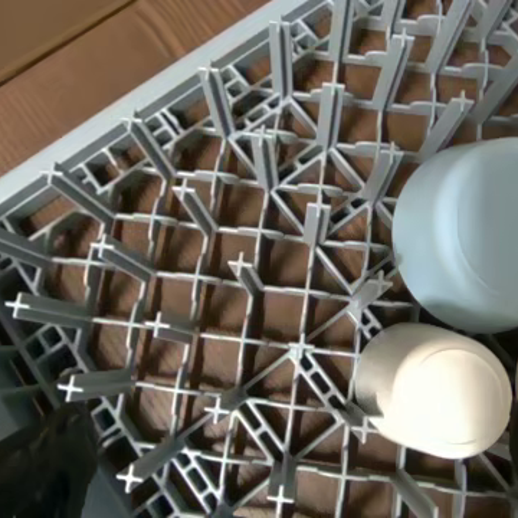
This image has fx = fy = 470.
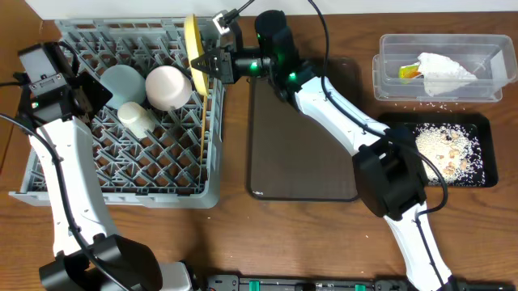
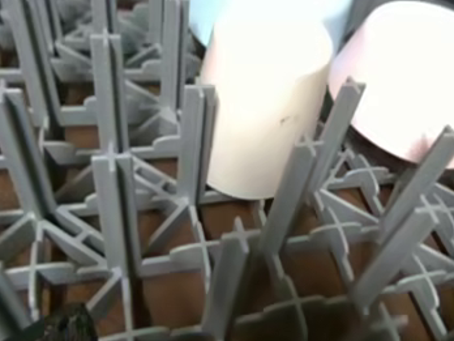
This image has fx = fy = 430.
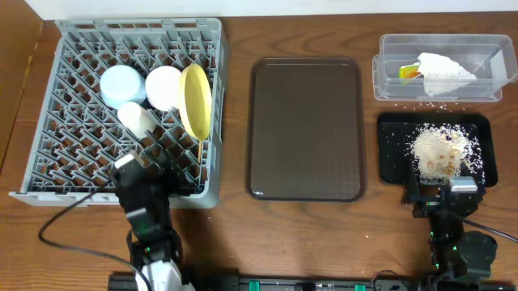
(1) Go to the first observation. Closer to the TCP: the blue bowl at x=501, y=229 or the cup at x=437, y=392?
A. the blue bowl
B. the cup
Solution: B
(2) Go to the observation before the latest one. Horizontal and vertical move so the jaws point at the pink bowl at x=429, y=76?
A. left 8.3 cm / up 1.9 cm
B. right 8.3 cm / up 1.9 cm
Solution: B
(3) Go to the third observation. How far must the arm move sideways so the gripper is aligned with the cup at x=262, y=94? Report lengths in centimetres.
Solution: Left 0.6 cm.
